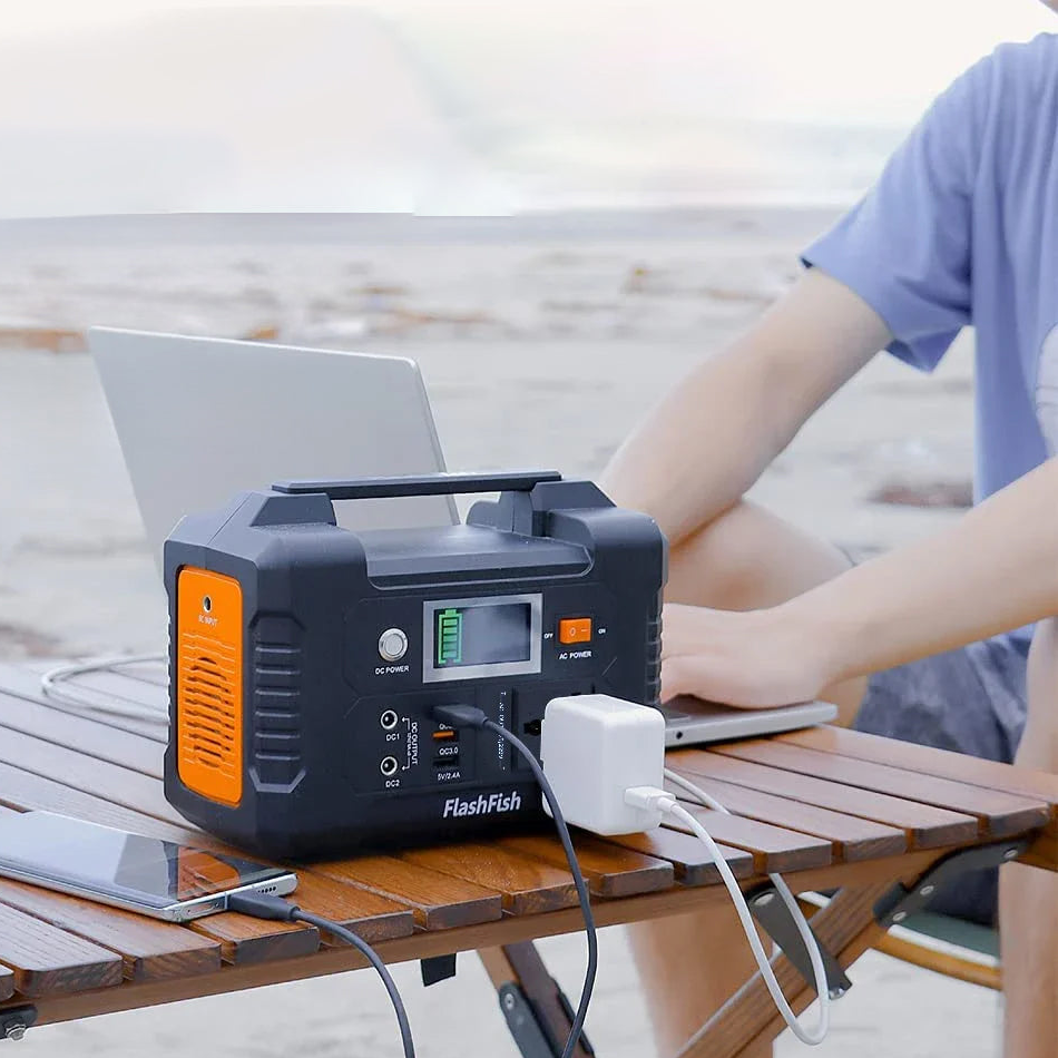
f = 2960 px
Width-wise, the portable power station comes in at 14.8 cm.
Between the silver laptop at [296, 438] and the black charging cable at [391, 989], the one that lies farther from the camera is the silver laptop.
